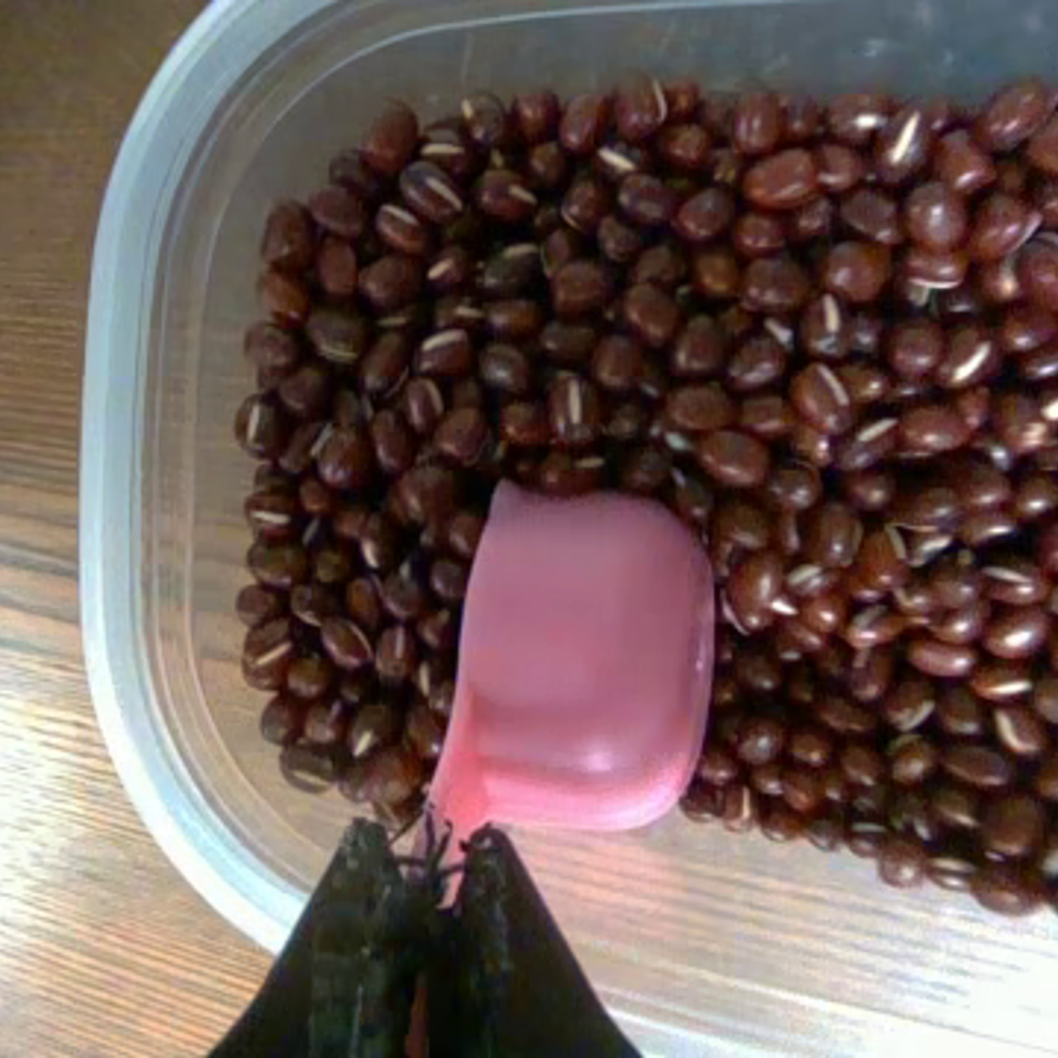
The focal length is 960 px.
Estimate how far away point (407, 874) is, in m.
0.081
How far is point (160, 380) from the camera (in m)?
0.112
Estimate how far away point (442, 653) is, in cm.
12.2
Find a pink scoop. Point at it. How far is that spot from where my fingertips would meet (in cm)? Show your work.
Where the fingertips would meet: pixel (442, 878), depth: about 9.5 cm
Pink scoop: pixel (586, 633), depth: about 10.9 cm
Ahead = object depth - fingertip depth = 10.9 - 9.5 = 1.4 cm
Right of the fingertips: about 1.6 cm
Down from the fingertips: about -2.3 cm
Total distance = sqrt(ahead^2 + right^2 + down^2) = sqrt(1.4^2 + 1.6^2 + (-2.3)^2) = 3.1 cm
